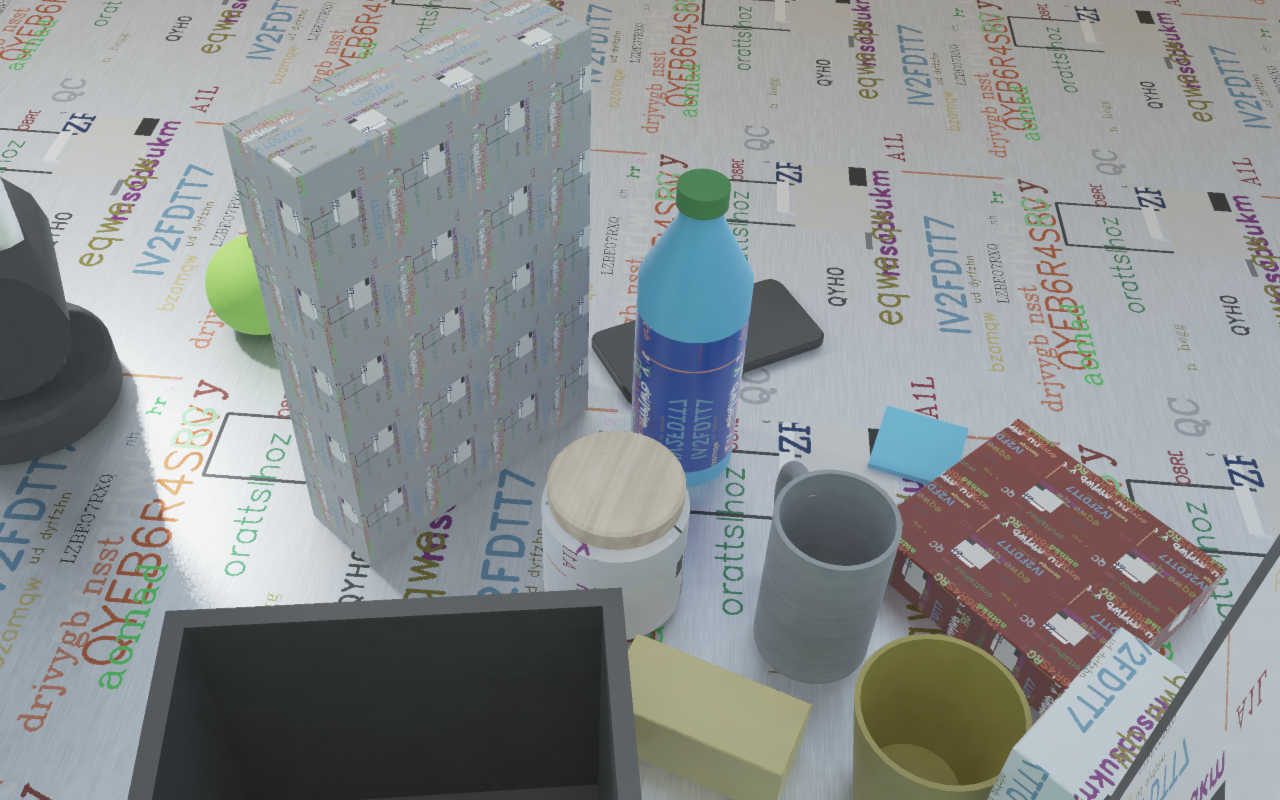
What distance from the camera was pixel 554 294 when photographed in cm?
78.0

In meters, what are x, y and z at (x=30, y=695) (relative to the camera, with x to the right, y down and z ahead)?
(-0.342, 0.166, 0.717)

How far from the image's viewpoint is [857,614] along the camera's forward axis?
2.278 ft

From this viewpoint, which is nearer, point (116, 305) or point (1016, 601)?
point (1016, 601)

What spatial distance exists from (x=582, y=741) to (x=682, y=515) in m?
0.14

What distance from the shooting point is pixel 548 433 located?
0.86m

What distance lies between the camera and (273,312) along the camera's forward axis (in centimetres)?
67.9

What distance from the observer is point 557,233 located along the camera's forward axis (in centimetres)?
74.9

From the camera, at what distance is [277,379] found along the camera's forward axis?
89.4cm

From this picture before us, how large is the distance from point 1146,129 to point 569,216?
2.136 feet

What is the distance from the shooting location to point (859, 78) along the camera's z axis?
1.19m

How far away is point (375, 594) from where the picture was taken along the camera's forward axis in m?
0.77

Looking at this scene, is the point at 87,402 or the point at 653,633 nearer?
the point at 653,633

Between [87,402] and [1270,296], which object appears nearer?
[87,402]

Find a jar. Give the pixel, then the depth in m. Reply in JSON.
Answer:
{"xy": [618, 524], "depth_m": 0.686}

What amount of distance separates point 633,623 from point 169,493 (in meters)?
0.32

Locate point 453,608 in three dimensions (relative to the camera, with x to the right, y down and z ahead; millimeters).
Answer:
(-82, 92, 565)

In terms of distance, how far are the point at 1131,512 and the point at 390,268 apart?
473mm
